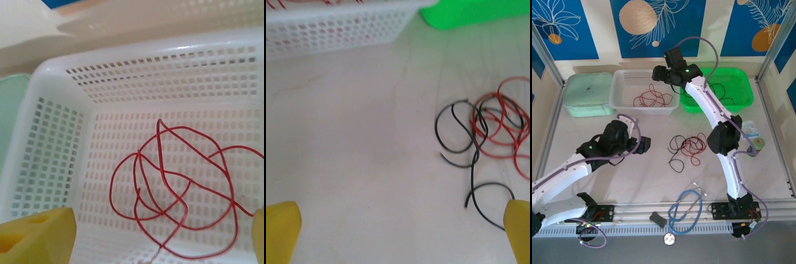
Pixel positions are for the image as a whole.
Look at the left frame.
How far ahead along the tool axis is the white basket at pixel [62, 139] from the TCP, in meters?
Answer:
0.253 meters
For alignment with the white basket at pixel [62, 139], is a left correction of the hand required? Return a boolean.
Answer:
True
